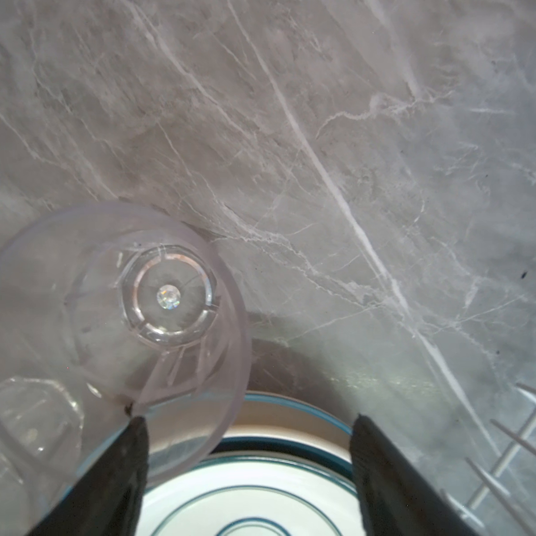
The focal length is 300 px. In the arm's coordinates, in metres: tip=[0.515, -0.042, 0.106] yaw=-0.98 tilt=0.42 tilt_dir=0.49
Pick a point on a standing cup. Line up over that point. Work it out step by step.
Standing cup: pixel (107, 334)
Where the gripper would land: (242, 345)
Error right in the image ≈ -0.079 m
Error up in the image ≈ 0.008 m
Image right, in the arm's axes = (cos(yaw), sin(yaw)) = (cos(-0.98), sin(-0.98)) = (0.557, -0.830)
Image up, in the arm's axes = (-sin(yaw), cos(yaw)) = (0.830, 0.557)
Move = error right × image right + error up × image up = -0.079 × (0.557, -0.830) + 0.008 × (0.830, 0.557) = (-0.037, 0.070) m
Goal = tip + move = (0.515, -0.042) + (-0.037, 0.070) = (0.478, 0.028) m
Distance to move = √((-0.037)² + 0.070²) = 0.079 m
Already lined up (within 0.02 m)? 0.079 ≥ 0.02, so no
